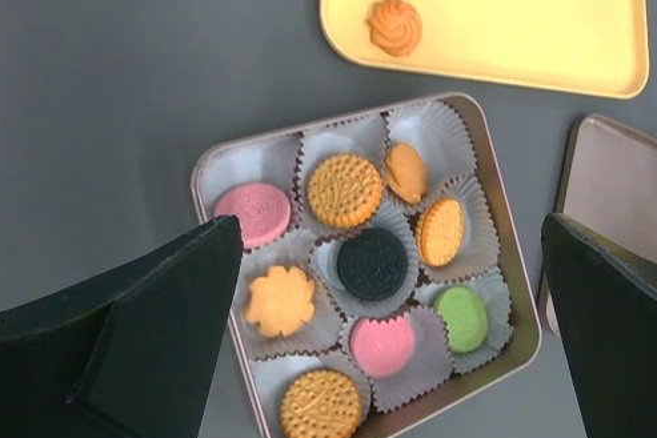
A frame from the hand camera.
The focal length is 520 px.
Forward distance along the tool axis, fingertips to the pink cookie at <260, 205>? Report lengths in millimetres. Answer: 95 millimetres ahead.
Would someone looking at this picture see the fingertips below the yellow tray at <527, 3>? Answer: Yes.
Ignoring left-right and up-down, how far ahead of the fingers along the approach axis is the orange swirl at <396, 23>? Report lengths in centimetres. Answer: Something like 22.8 centimetres.
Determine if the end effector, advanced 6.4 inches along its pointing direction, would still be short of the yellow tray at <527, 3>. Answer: yes
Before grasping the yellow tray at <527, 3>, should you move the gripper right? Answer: yes
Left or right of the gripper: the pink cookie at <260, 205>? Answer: For the pink cookie at <260, 205>, it's left.
